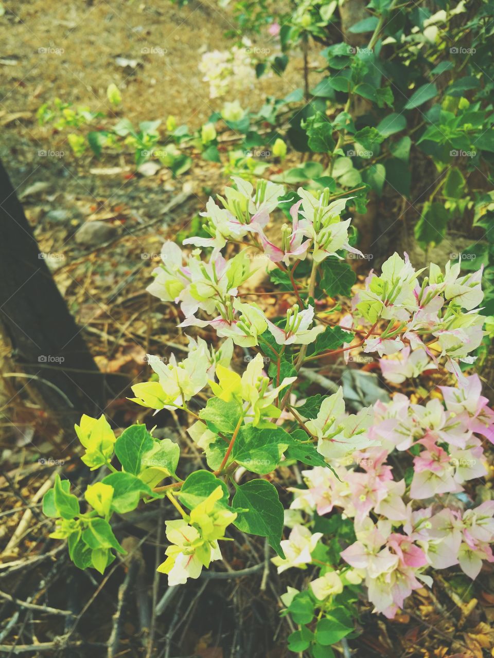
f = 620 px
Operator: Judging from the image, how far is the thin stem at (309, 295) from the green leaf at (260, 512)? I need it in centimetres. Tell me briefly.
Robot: 21.2 centimeters or so.
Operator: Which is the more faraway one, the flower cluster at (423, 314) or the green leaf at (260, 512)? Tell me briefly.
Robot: The flower cluster lies farther out.
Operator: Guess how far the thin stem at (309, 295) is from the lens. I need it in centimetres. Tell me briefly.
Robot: Close to 55.7 centimeters.
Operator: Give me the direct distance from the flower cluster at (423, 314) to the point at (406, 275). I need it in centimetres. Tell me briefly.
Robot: Straight line: 3.8 centimeters.
